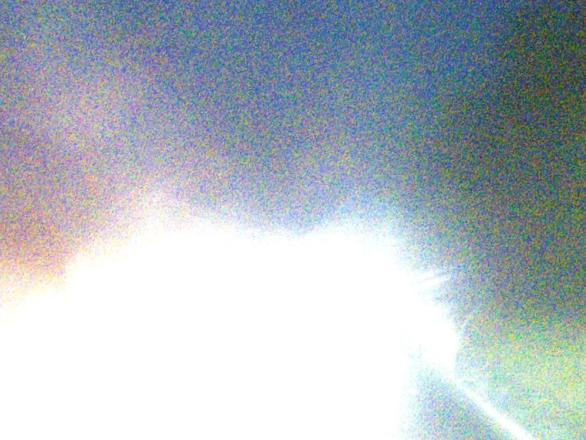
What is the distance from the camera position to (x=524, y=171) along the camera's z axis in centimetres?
6208

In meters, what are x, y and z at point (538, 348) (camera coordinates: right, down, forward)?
(6.25, 3.10, 30.90)

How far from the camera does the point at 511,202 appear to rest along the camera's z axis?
50.7m

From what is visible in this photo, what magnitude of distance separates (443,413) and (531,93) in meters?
44.6

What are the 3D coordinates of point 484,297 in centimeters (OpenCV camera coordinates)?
(909, 347, 5829)

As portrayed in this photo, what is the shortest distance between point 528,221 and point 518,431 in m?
31.9

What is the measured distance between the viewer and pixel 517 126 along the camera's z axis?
62099 mm

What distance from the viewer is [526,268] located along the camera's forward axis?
52841 millimetres

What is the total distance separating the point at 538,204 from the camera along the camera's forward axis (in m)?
42.1

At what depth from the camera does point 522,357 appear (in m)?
32.0

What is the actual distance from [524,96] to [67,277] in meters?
37.5

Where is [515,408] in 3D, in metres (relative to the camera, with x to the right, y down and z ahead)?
(3.56, 2.88, 19.49)

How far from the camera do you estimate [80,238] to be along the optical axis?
31694mm

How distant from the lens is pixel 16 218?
22842 mm

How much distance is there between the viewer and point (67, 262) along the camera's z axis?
26.7m
